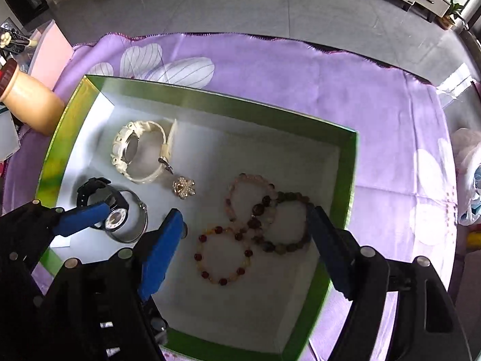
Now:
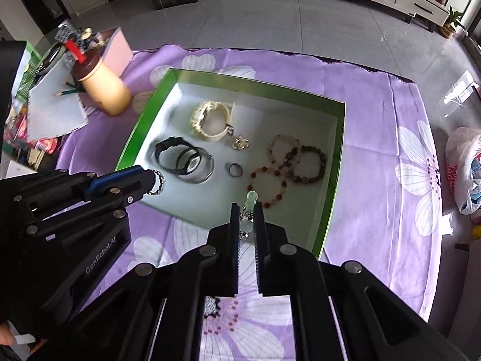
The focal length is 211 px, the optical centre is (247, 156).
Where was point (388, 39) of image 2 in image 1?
[384, 26]
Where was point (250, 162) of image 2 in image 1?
[198, 217]
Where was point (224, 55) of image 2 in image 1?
[174, 43]
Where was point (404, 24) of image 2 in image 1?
[401, 11]
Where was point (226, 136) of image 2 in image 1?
[163, 174]
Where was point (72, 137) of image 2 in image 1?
[12, 163]
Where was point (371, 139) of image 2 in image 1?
[382, 173]
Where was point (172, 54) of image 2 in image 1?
[112, 47]
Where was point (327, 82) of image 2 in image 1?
[323, 83]
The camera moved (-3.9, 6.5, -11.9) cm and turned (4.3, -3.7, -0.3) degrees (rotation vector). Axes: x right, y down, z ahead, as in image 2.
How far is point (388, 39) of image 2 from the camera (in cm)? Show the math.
In image 1: (384, 26)
Lens distortion: too large to triangulate
Depth ≈ 103.8 cm
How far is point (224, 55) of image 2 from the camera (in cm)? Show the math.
In image 1: (174, 43)
Lens distortion: too large to triangulate
Depth ≈ 39.8 cm
